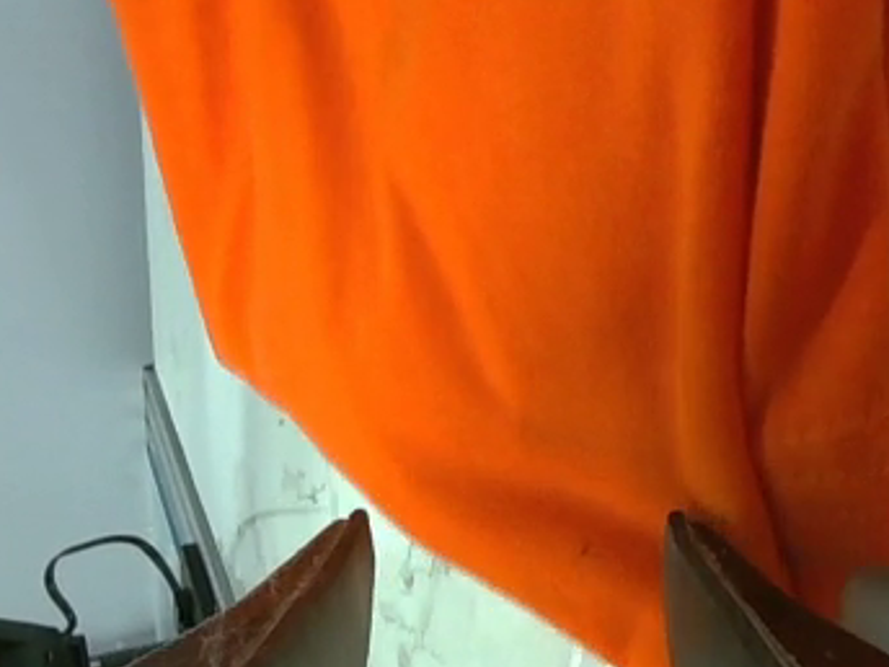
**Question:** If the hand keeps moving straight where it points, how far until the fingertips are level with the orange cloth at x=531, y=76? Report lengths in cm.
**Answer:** Looks like 5.0 centimetres.

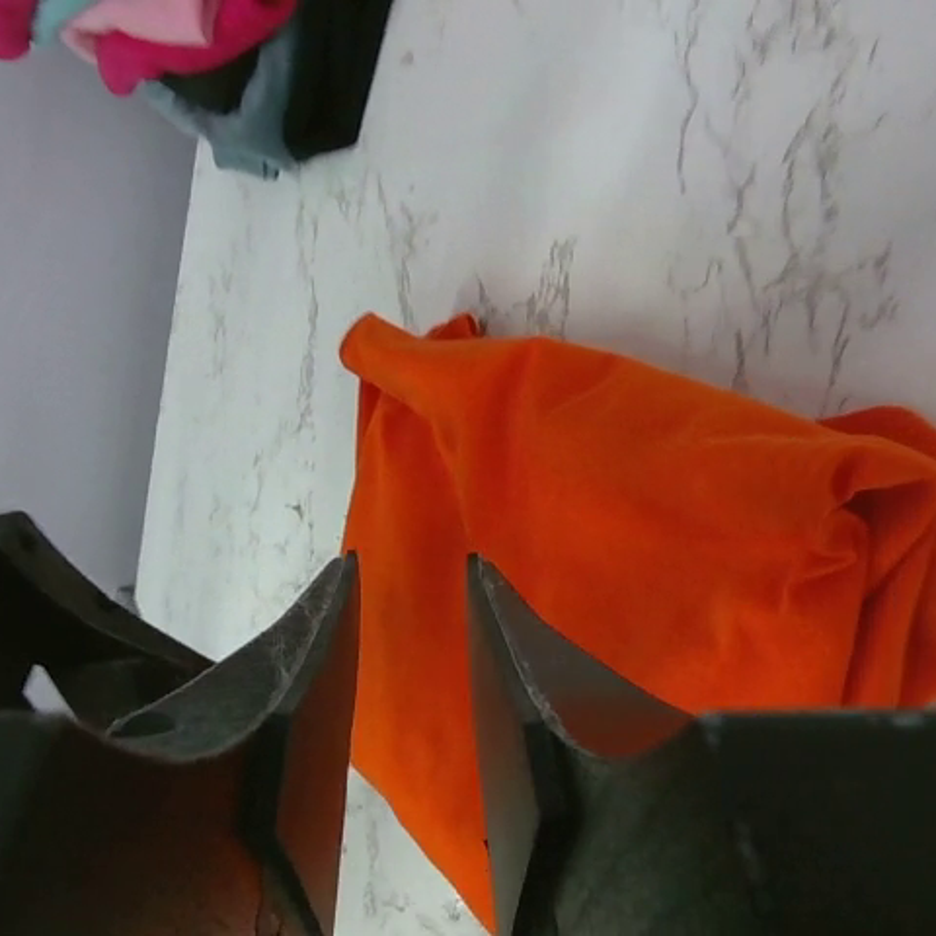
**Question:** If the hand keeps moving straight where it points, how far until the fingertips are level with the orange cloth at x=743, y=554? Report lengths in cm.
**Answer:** Looks like 2.0 centimetres.

